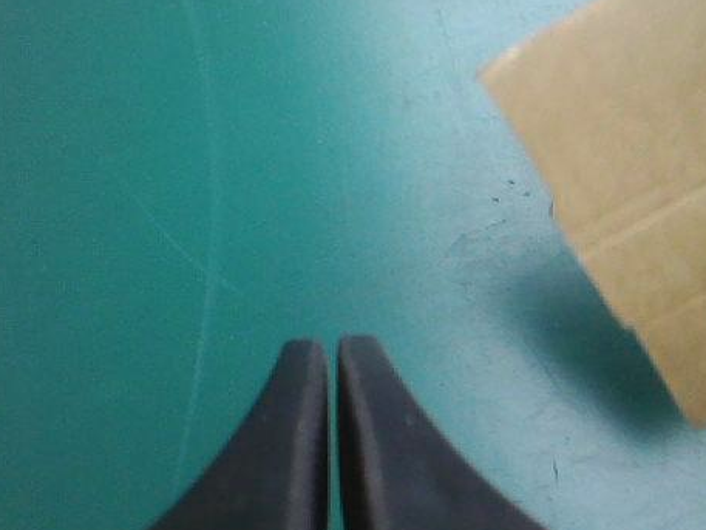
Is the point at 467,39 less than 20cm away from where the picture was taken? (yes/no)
no
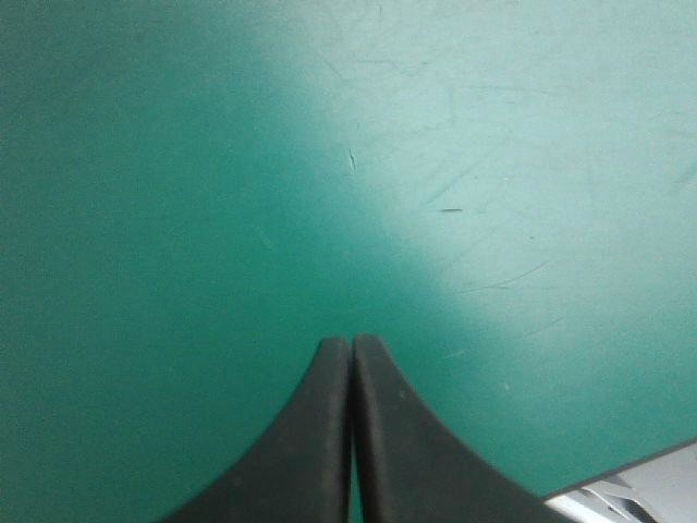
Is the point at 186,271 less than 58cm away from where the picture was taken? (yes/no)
yes
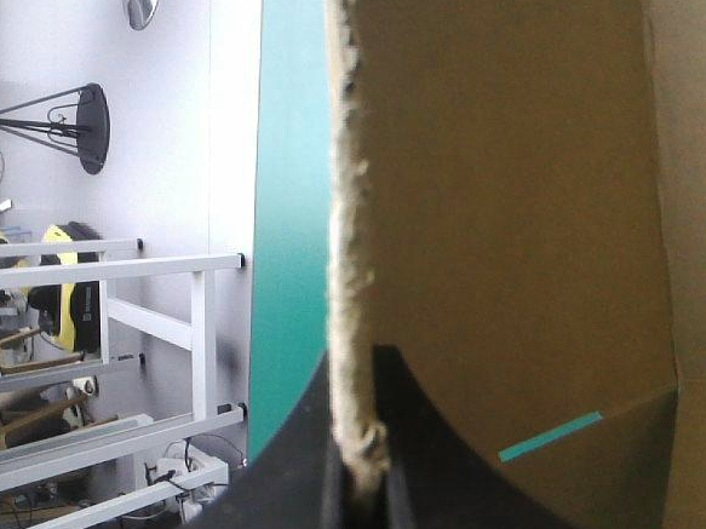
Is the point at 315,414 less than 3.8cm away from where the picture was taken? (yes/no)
no
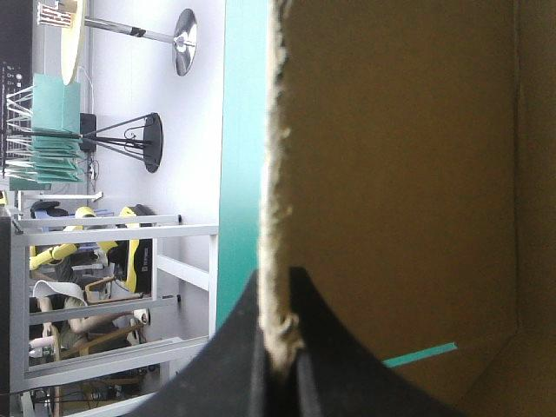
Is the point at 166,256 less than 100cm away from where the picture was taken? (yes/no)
no
